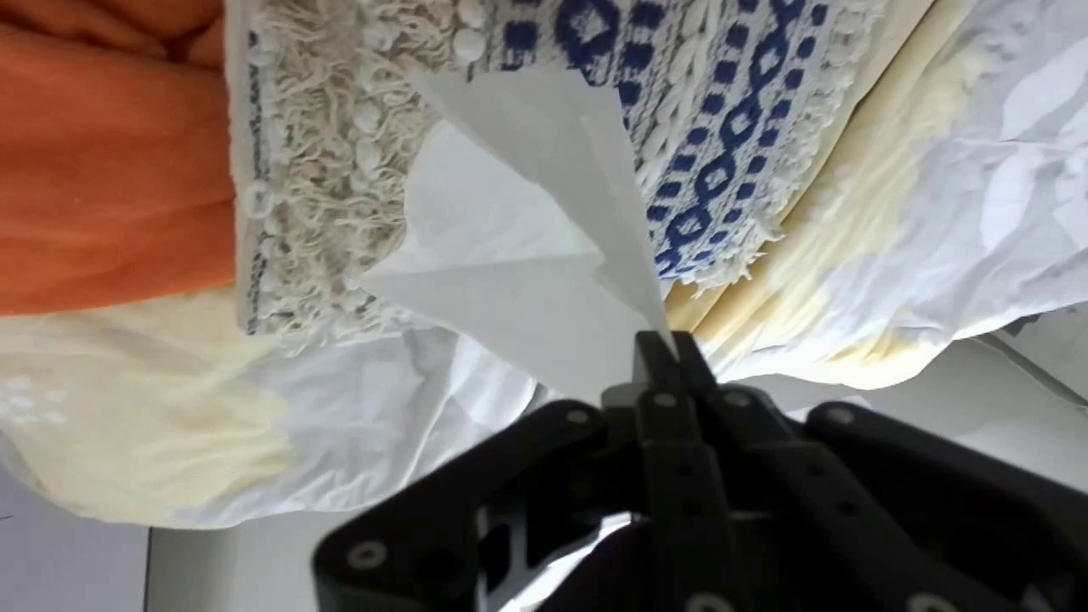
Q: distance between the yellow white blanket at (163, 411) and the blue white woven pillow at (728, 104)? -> about 476 mm
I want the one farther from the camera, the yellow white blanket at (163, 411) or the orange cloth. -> the yellow white blanket
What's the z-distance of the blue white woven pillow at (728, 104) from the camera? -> about 415 mm
